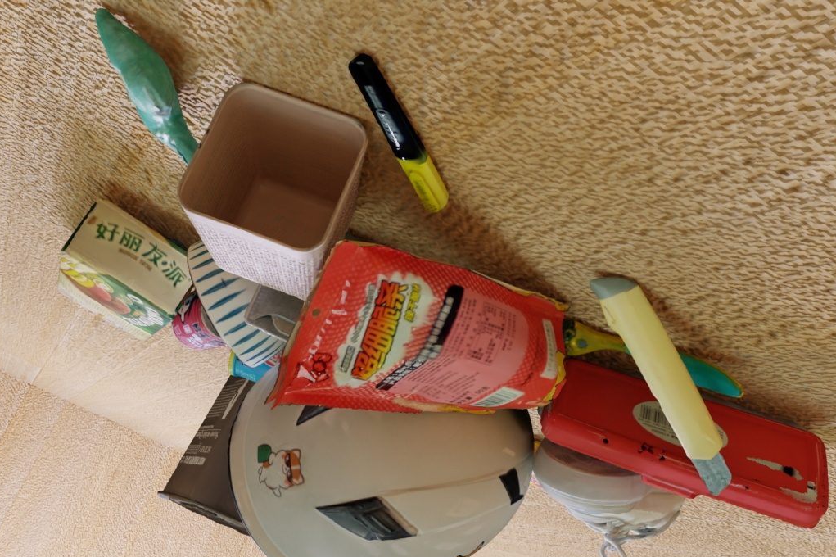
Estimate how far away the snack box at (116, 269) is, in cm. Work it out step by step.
Edges: (69, 237), (178, 307)
Real span across the line of sight: about 13.1 cm
Span in pixels = sqrt((178 - 69)^2 + (307 - 237)^2) = 130 px
Focal length: about 750 px
Distance = focal length * real span / span in pixels = 750 * 13.1 / 130 = 75.6 cm
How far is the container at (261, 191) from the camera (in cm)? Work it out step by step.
Edges: (305, 100), (241, 277)
Real span across the line of sight: about 11.9 cm
Span in pixels = sqrt((305 - 241)^2 + (277 - 100)^2) = 188 px
Distance = focal length * real span / span in pixels = 750 * 11.9 / 188 = 47.5 cm
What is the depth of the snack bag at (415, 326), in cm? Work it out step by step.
Edges: (284, 349), (564, 370)
Real span across the line of sight: about 18.7 cm
Span in pixels = sqrt((564 - 284)^2 + (370 - 349)^2) = 281 px
Distance = focal length * real span / span in pixels = 750 * 18.7 / 281 = 49.9 cm
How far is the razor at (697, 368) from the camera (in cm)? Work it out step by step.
Edges: (563, 335), (743, 391)
Real span across the line of sight: about 13.6 cm
Span in pixels = sqrt((743 - 563)^2 + (391 - 335)^2) = 189 px
Distance = focal length * real span / span in pixels = 750 * 13.6 / 189 = 54.0 cm
